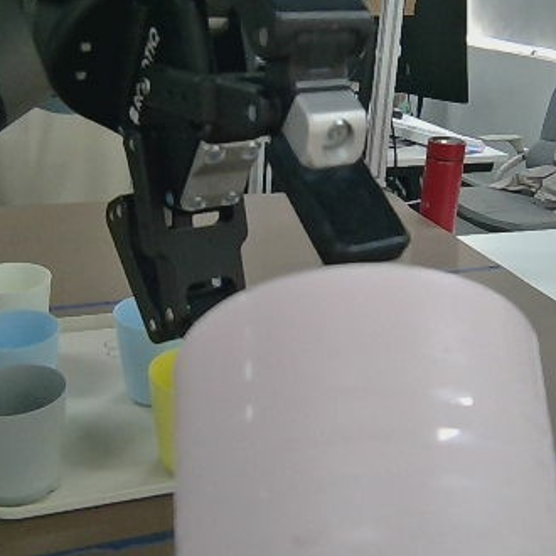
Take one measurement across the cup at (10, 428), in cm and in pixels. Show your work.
Actual size ≈ 10.0 cm
Endpoints: (10, 366), (10, 504)
Size in the image = 504 - 366 = 138 px
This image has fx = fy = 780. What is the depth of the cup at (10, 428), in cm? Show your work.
Distance = focal length × actual size / size in the image = 780 × 10.0 / 138 = 56.5 cm
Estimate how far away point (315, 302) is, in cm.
14.4
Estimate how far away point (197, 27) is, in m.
0.264
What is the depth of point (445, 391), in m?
0.132
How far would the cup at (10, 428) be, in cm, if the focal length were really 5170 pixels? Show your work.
Distance = focal length × actual size / size in the image = 5170 × 10.0 / 138 = 374.6 cm
